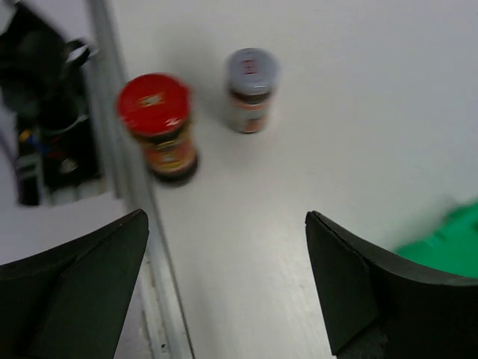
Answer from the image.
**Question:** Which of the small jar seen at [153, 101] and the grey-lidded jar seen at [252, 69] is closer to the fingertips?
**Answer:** small jar

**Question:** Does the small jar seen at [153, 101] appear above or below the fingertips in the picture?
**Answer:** above

